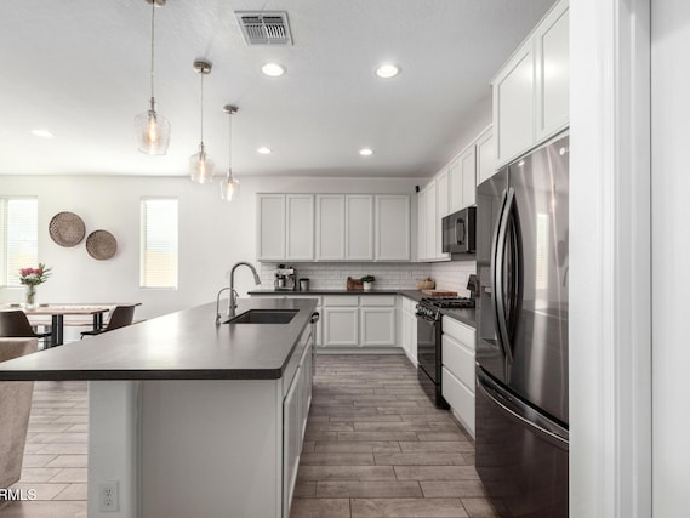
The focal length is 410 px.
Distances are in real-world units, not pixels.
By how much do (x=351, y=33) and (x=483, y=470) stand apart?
2569mm

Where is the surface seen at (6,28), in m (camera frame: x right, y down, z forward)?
(-1.99, -1.36, 2.36)

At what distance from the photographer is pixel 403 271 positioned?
20.8ft

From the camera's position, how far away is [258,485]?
155cm

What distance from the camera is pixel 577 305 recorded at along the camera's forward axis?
116cm

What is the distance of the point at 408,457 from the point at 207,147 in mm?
3884

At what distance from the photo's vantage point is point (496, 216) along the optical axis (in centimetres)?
192

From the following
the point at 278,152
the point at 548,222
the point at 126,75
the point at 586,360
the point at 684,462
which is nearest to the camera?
the point at 684,462

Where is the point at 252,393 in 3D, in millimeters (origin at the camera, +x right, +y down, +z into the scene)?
(-354, 517, 1556)

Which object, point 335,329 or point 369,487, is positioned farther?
point 335,329

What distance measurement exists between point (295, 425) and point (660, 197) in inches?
68.6

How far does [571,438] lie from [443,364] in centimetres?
234

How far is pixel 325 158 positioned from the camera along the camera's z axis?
17.2ft

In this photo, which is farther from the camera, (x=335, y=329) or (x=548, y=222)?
(x=335, y=329)

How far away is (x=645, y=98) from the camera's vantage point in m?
1.00

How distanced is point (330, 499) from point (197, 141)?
3.85 metres

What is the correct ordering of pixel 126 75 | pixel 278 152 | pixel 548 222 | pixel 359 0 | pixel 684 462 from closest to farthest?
pixel 684 462, pixel 548 222, pixel 359 0, pixel 126 75, pixel 278 152

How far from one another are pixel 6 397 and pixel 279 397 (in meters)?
1.56

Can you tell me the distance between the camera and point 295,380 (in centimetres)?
200

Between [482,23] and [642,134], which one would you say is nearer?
[642,134]

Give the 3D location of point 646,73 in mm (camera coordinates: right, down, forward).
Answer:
(735, -451, 1003)

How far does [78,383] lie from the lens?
4.24 metres

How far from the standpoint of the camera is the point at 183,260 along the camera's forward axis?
20.6 feet
